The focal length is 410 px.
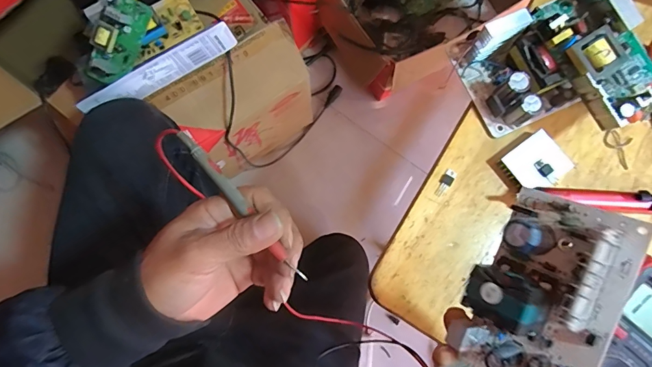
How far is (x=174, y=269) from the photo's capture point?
0.272 meters

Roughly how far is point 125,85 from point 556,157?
0.543 m

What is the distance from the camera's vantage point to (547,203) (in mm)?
252

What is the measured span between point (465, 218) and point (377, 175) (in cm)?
61.3

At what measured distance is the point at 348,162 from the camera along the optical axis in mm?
1011

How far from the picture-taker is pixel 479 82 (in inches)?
16.63

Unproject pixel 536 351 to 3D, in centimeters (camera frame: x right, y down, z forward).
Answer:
(12.4, 9.9, 24.1)

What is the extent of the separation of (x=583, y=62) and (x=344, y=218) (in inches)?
26.99

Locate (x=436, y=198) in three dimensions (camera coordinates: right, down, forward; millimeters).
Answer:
(110, 15, 406)

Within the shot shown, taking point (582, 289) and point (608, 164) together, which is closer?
point (582, 289)

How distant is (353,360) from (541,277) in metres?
0.403

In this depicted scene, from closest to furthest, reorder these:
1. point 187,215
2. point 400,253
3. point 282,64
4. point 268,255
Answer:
point 187,215, point 268,255, point 400,253, point 282,64

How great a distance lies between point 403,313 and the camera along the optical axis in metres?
0.387

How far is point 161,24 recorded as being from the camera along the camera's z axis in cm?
59.9

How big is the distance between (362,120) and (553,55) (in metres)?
0.647

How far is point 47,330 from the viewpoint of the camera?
274 mm

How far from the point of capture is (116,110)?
20.86 inches

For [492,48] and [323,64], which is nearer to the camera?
[492,48]

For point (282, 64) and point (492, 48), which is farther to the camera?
point (282, 64)

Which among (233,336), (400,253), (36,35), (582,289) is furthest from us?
(36,35)

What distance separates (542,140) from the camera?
0.399 metres

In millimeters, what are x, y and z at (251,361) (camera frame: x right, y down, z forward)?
(-98, 231, 532)

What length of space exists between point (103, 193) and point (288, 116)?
42.1 centimetres
